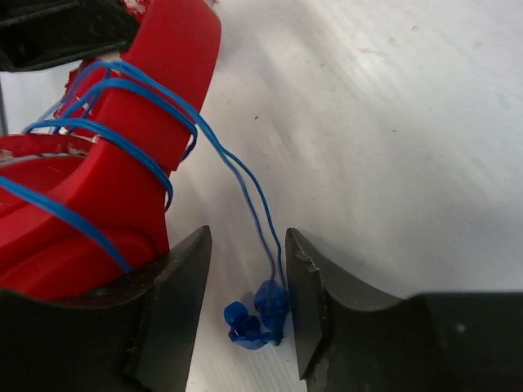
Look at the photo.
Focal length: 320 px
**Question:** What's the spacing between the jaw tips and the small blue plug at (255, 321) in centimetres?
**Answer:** 4.0

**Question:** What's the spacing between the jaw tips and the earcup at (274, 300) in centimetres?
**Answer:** 3.2

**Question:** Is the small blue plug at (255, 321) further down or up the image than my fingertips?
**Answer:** down

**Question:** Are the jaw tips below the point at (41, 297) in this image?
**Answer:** no

